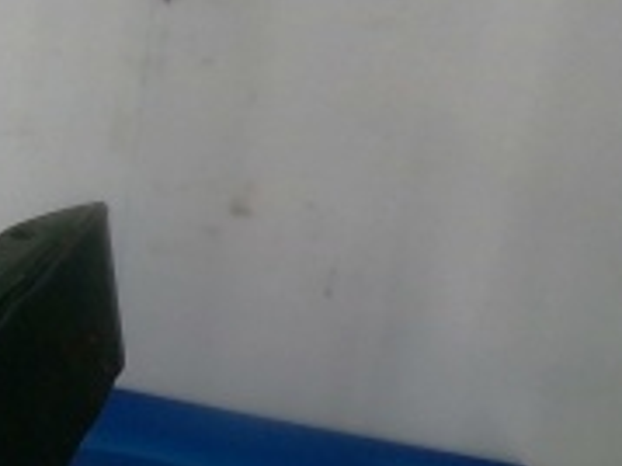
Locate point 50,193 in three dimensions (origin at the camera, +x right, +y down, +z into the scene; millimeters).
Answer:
(-93, -15, 277)

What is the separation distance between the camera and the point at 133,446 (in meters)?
0.253

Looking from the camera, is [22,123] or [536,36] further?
[22,123]

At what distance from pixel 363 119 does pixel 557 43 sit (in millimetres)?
68

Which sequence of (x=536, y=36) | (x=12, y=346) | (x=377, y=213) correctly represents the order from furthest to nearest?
(x=377, y=213), (x=536, y=36), (x=12, y=346)

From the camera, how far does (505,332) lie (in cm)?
26.3

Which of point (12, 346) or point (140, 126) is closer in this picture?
point (12, 346)

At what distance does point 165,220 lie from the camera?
0.273 m

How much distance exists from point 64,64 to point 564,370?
20.5cm

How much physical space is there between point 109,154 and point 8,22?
2.25 inches

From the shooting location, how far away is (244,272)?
27.3cm

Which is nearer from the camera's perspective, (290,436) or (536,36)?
(536,36)

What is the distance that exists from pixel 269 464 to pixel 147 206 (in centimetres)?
9.8

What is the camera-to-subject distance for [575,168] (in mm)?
246

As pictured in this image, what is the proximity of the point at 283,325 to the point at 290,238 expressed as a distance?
3.2 cm

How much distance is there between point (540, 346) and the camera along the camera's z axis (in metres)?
0.262

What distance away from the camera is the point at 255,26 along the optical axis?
252 millimetres

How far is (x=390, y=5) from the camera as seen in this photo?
0.798 feet

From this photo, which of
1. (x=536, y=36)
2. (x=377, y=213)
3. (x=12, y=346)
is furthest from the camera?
(x=377, y=213)

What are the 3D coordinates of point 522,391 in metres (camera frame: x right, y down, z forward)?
(0.075, 0.056, 0.267)

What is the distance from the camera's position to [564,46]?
0.238 metres

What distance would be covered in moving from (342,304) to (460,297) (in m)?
0.042

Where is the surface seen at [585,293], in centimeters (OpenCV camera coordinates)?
(9.5, 2.1, 25.6)
